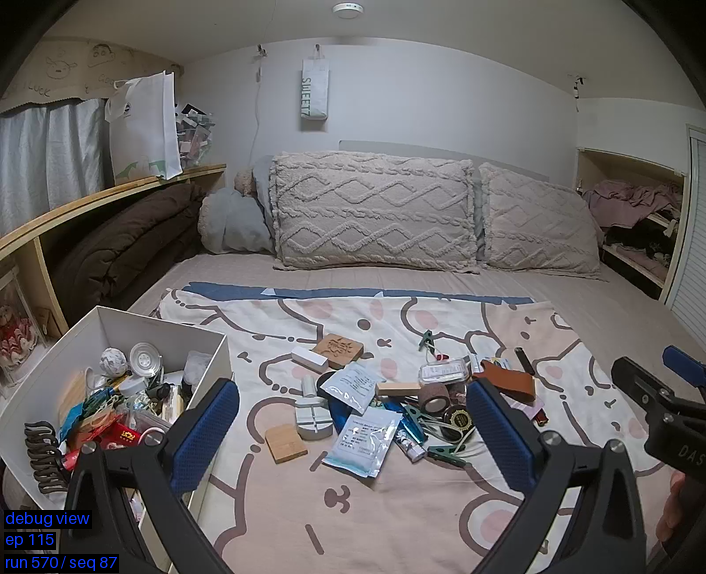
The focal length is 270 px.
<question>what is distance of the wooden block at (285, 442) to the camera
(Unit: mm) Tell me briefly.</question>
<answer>303 millimeters, roughly.</answer>
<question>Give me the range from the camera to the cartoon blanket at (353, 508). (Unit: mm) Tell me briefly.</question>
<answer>About 233 millimeters.</answer>
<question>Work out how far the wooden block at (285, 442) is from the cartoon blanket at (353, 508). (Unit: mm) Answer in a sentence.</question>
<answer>They're about 119 millimeters apart.</answer>
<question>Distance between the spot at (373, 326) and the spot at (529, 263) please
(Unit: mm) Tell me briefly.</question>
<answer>725 millimeters</answer>
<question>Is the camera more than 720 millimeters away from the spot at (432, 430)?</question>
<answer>no</answer>
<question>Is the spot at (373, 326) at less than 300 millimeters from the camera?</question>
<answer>no</answer>
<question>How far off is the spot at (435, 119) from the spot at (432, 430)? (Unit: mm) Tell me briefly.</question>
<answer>1274 millimeters or so.</answer>
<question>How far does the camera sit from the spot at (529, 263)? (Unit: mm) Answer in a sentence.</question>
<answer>I'd say 839 millimeters.</answer>
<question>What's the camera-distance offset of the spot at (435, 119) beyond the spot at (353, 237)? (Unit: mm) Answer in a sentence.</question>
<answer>That's about 217 millimeters.</answer>
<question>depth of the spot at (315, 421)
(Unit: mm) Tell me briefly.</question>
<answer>326 millimeters.</answer>
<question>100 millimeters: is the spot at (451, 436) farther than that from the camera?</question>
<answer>yes</answer>
